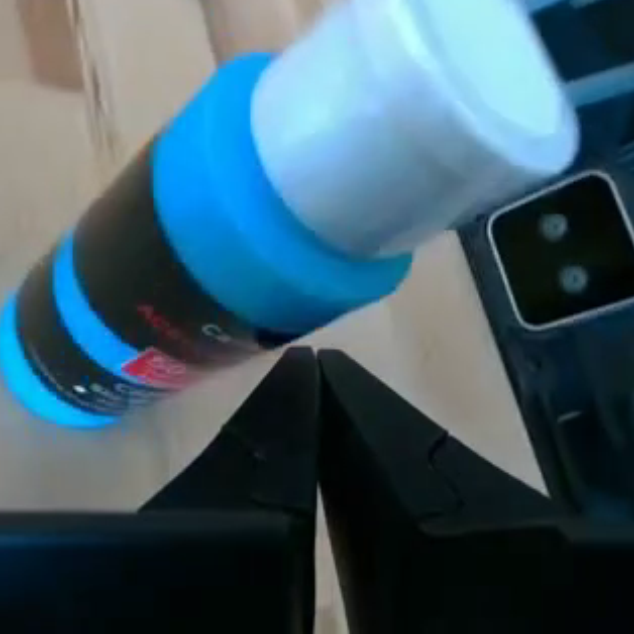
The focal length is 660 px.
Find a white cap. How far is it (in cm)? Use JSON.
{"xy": [414, 122], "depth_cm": 5.6}
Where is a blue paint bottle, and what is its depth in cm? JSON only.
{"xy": [364, 136], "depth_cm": 5.8}
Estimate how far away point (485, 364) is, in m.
0.217
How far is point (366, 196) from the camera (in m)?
0.061
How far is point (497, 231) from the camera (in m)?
0.223
